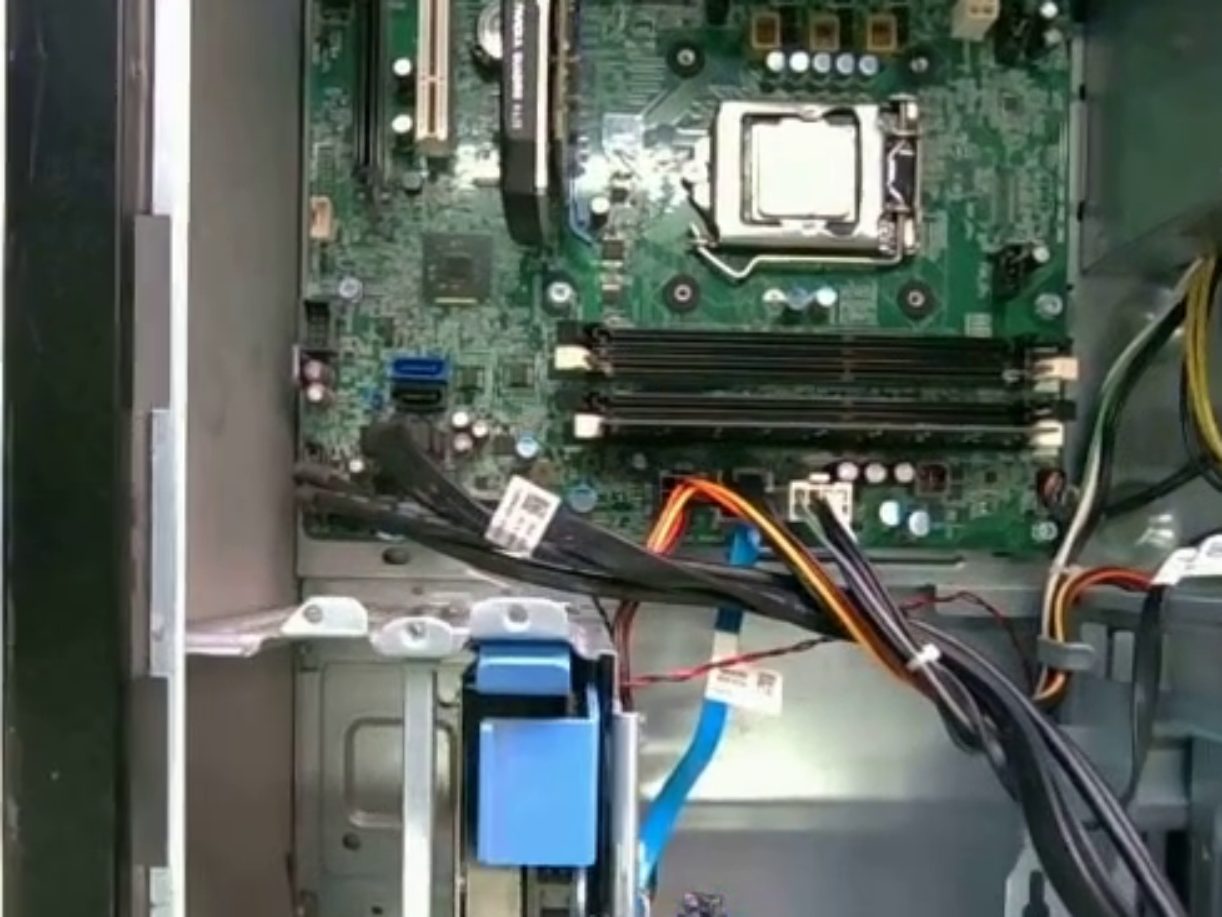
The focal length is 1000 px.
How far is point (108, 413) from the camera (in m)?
0.156
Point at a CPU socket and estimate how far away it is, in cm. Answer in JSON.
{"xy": [793, 176], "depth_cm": 30.8}
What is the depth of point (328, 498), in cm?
27.0
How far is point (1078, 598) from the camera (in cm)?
29.8
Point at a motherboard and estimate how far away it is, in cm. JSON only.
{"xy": [658, 223], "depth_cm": 31.2}
